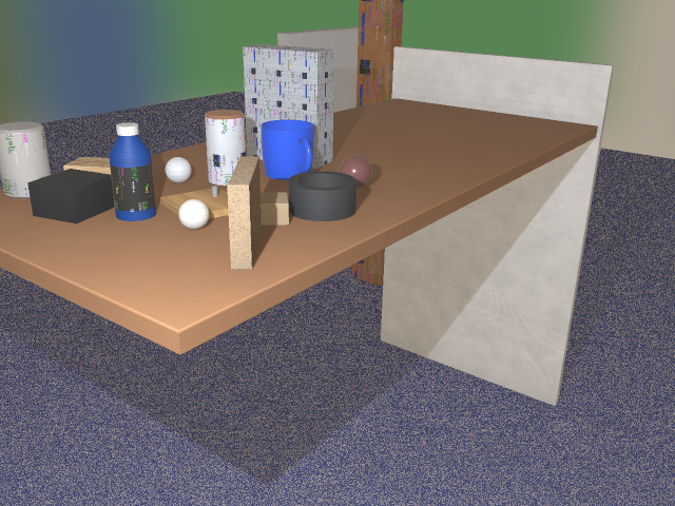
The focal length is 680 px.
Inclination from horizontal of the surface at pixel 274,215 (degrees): 90
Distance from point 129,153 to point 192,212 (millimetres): 128
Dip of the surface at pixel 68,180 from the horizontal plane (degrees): 0
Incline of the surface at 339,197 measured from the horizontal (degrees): 90
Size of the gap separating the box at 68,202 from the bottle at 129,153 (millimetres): 21
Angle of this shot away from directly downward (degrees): 68
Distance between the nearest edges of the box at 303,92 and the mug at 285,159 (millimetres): 9
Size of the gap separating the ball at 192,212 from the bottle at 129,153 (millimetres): 63
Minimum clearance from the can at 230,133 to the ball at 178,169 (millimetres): 29
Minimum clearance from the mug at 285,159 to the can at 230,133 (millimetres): 38
